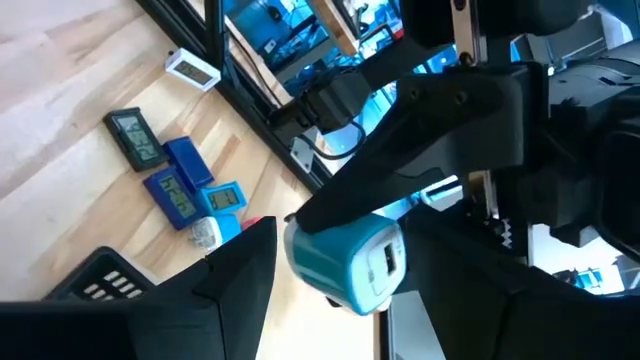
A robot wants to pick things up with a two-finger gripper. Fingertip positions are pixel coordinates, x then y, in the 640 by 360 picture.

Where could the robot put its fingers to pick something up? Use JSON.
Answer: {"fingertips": [[161, 56], [214, 94]]}

